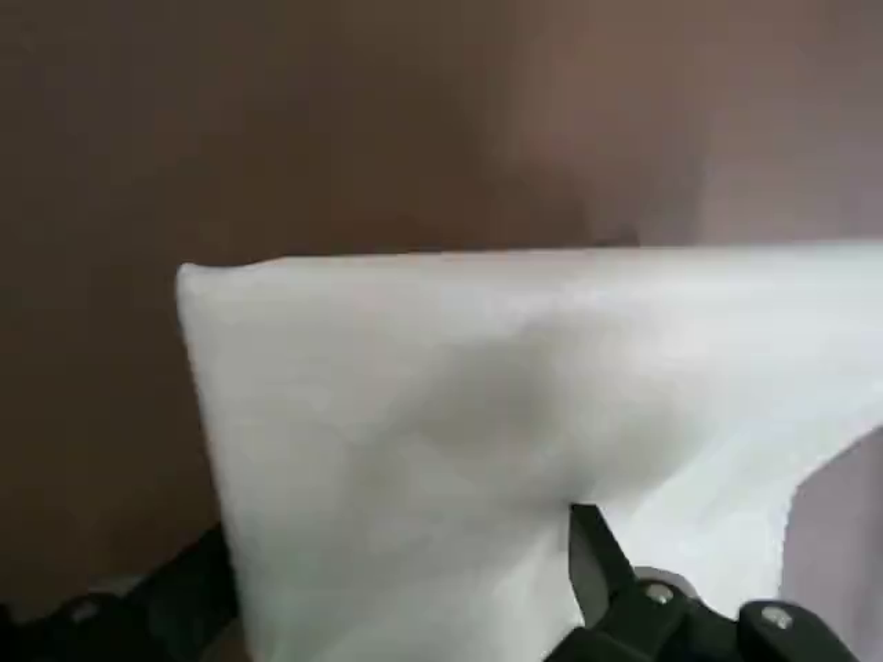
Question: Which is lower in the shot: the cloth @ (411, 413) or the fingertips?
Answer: the fingertips

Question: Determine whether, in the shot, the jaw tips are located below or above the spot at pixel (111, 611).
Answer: above

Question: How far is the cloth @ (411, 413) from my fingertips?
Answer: 4.8 cm

